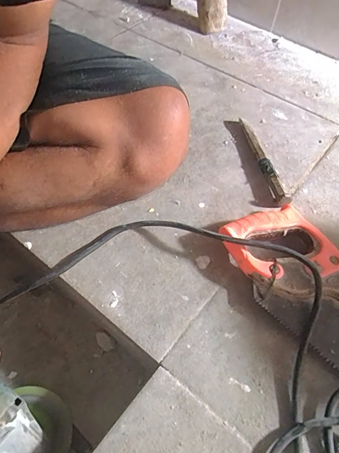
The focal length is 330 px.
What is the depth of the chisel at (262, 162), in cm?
50.4
